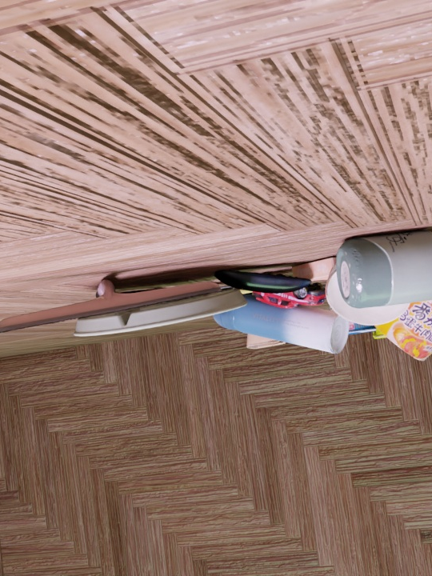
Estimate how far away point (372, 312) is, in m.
0.949
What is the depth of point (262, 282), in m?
0.999
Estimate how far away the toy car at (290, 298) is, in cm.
109.6
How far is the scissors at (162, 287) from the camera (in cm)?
114.5
